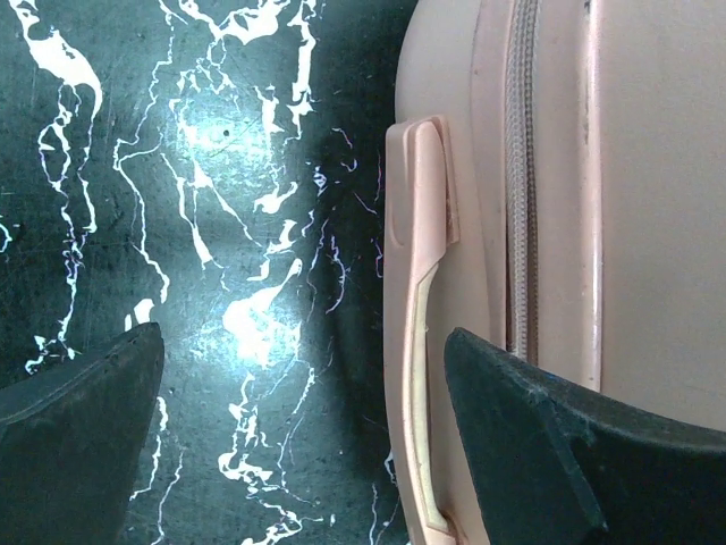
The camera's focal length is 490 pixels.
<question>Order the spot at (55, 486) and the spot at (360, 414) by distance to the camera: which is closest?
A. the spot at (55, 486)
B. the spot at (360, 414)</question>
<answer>A</answer>
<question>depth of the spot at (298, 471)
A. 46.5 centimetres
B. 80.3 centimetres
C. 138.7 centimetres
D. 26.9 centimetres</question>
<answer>D</answer>
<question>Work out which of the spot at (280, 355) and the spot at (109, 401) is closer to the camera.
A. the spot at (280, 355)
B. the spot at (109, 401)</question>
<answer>B</answer>
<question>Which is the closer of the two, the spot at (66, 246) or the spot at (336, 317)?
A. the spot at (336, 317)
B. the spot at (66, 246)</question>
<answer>B</answer>
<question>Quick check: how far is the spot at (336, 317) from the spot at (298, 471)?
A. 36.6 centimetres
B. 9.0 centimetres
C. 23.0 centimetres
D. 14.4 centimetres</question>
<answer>B</answer>
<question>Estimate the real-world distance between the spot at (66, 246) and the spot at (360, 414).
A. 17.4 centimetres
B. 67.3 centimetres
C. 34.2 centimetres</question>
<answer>A</answer>
